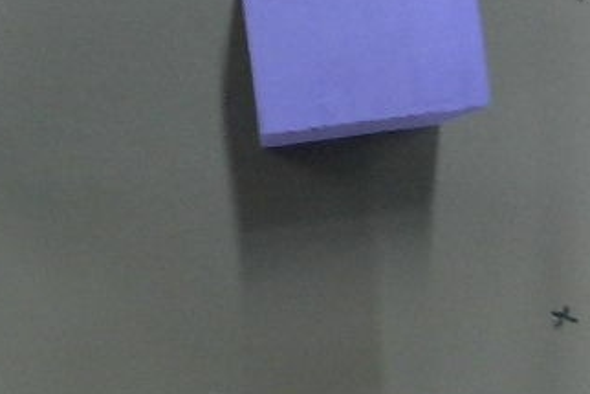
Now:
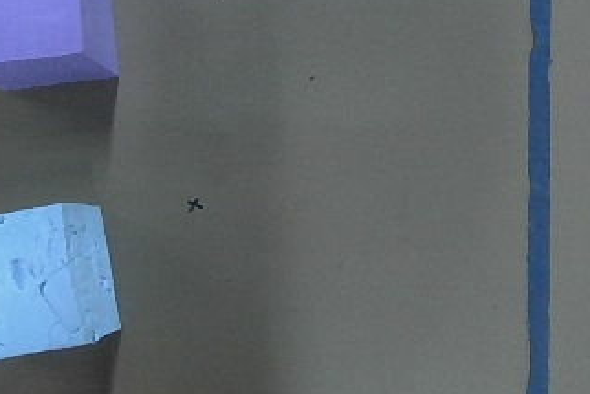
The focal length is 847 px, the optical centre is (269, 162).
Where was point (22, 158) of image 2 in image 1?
[294, 254]
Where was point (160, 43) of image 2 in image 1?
[500, 73]
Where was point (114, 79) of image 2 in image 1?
[432, 130]
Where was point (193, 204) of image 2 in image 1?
[561, 316]
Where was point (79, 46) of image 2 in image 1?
[483, 96]
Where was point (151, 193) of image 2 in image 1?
[496, 303]
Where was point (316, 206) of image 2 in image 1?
out of view
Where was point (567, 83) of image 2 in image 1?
out of view
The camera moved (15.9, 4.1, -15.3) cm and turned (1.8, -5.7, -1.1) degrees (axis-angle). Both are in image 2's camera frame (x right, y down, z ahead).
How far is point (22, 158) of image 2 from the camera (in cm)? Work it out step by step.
In image 1: (294, 254)
Lens distortion: small
Corrected for the turn = (294, 254) rotated by (-1.8, 5.7, 1.1) degrees = (377, 283)
Parallax in x = 377 − 22 = 355 px
Pixels from centre = 377 − 269 = 108 px
Depth = (focal length × move right − pixels from centre × move ahead) ÷ parallax = (847 × 15.9 − 108 × (-15.3)) ÷ 355 = (13467.3 − (-1652.4)) ÷ 355 = 15119.7 ÷ 355 = 42.6 cm
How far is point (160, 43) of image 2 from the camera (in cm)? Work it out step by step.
In image 1: (500, 73)
Lens distortion: small
Corrected for the turn = (500, 73) rotated by (-1.8, 5.7, 1.1) degrees = (594, 103)
Parallax in x = 594 − 160 = 434 px
Pixels from centre = 594 − 269 = 325 px
Depth = (focal length × move right − pixels from centre × move ahead) ÷ parallax = (847 × 15.9 − 325 × (-15.3)) ÷ 434 = (13467.3 − (-4972.5)) ÷ 434 = 18439.8 ÷ 434 = 42.5 cm
